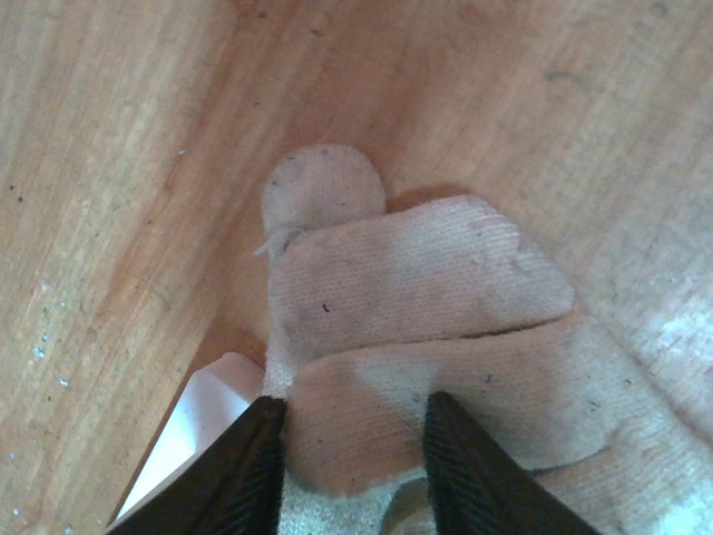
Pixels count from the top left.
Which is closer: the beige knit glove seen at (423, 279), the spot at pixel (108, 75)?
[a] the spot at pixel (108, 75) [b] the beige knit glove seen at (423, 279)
b
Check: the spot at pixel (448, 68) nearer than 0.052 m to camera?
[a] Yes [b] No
b
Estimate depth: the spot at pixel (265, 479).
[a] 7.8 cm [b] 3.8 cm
a
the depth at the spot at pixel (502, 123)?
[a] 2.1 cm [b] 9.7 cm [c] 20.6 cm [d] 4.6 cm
b
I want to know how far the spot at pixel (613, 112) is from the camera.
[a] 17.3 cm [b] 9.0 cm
b
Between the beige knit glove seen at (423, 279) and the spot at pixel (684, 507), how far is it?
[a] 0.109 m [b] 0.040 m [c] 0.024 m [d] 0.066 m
d
